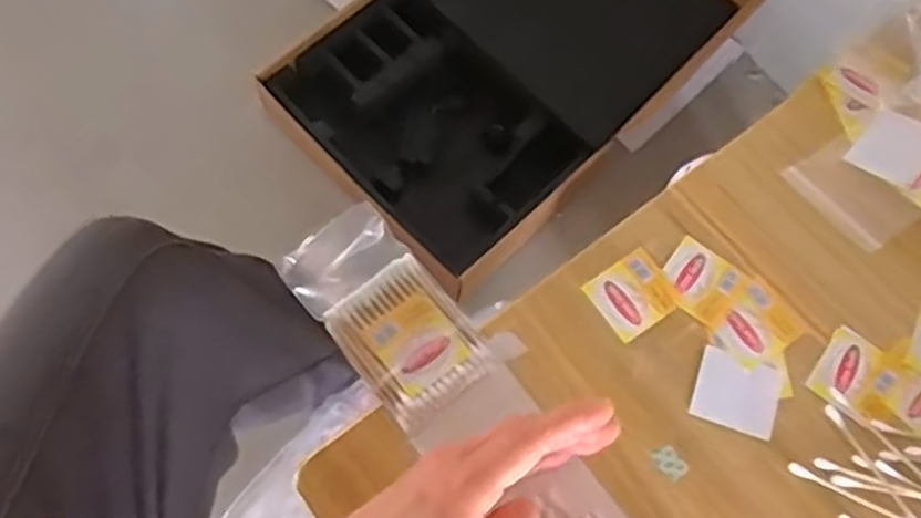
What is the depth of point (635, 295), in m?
0.460
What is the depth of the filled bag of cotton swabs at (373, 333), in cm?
44.9
